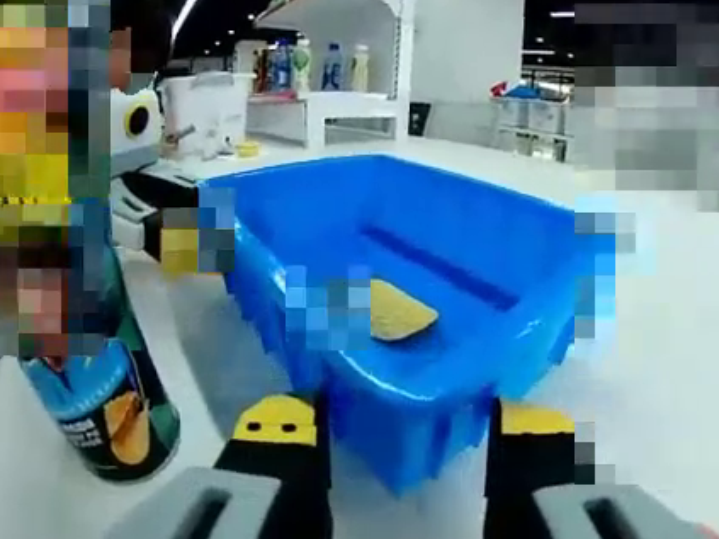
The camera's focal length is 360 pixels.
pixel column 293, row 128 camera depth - 41.6 inches.
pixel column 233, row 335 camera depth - 9.1 inches.
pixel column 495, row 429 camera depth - 3.2 inches.
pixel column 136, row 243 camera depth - 8.3 inches.
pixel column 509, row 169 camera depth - 30.2 inches.
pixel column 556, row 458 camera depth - 2.6 inches.
